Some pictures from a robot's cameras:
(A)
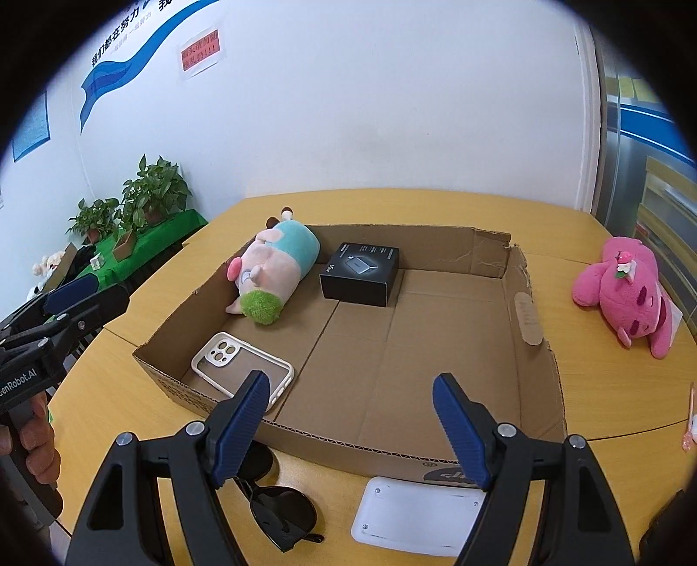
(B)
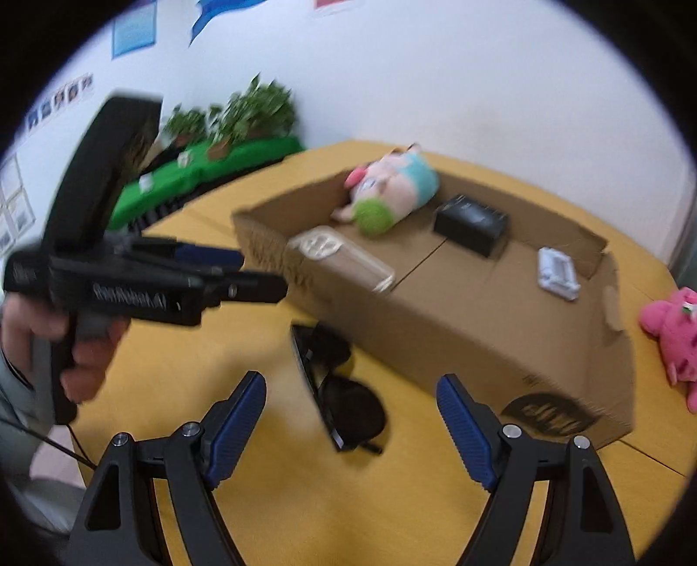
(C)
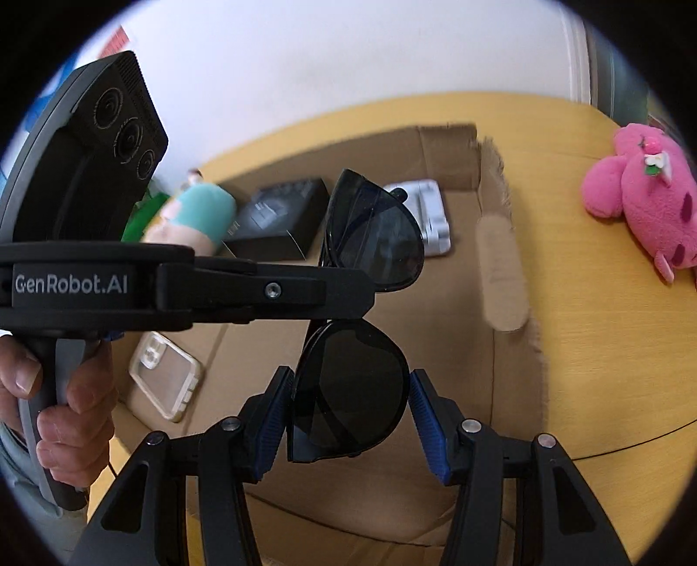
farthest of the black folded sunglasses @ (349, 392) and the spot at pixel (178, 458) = the black folded sunglasses @ (349, 392)
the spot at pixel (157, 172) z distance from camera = 866 millimeters
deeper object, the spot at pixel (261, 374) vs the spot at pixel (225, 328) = the spot at pixel (225, 328)
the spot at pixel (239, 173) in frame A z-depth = 957 millimeters
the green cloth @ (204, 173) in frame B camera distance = 881 millimeters
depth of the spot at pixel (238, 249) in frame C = 302 millimeters
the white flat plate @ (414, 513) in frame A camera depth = 159 millimeters
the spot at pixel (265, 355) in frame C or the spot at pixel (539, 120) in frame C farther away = the spot at pixel (539, 120) in frame C
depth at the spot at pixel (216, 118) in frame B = 1012 millimeters
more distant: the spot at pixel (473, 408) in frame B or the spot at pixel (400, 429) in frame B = the spot at pixel (400, 429) in frame B
